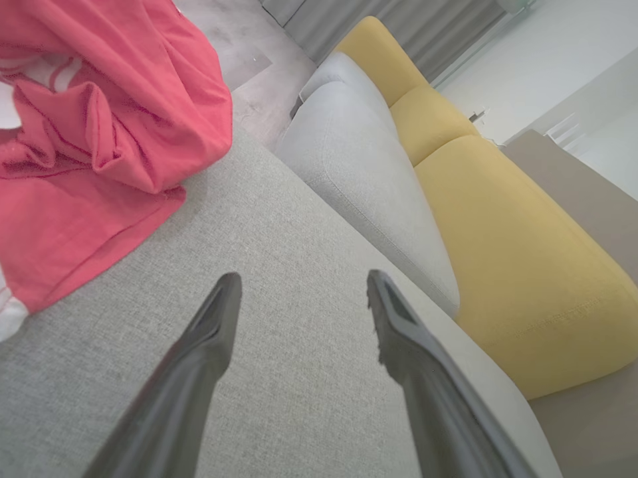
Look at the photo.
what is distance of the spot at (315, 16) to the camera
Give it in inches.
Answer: The depth is 126 inches.
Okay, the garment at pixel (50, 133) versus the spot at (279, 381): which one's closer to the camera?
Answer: The closer one is the garment at pixel (50, 133).
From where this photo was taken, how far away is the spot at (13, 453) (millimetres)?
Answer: I'd say 107 millimetres.
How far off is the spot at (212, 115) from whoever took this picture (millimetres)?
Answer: Estimated at 258 millimetres.
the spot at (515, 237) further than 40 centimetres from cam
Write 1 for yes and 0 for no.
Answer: 1
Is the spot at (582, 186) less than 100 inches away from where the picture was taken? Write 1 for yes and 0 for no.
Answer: 1
